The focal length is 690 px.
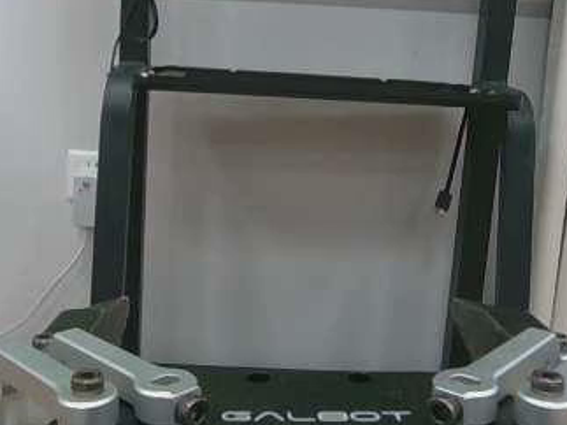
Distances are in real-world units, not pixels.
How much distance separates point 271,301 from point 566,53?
603 millimetres

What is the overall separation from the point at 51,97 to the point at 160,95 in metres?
0.177

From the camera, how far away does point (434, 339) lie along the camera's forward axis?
120.4 cm

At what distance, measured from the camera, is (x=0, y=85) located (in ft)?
3.539

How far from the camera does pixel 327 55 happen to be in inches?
42.49

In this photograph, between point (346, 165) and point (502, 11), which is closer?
point (502, 11)

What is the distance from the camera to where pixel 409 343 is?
3.951 ft

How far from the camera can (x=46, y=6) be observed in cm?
104.8

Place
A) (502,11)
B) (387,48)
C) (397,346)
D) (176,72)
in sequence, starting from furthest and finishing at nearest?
1. (397,346)
2. (387,48)
3. (502,11)
4. (176,72)

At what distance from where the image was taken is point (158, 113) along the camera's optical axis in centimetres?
109.6

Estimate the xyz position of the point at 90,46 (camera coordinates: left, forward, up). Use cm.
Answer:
(30.9, 106.6, 26.5)

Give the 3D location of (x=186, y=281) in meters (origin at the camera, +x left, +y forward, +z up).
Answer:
(0.165, 1.169, -0.115)

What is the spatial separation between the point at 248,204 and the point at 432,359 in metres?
0.416

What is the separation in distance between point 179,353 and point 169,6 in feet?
1.917

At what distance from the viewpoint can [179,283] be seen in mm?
1170

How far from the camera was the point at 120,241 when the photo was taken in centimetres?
85.1

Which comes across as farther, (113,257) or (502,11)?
(502,11)

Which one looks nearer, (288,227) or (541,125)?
(541,125)

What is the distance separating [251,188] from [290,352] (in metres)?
0.294

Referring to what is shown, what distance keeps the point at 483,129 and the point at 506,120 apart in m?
0.122

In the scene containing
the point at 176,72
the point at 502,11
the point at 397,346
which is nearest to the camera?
the point at 176,72

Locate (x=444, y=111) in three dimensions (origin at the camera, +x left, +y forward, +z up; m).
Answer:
(-0.257, 1.101, 0.163)

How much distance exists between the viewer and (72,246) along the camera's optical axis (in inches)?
45.25
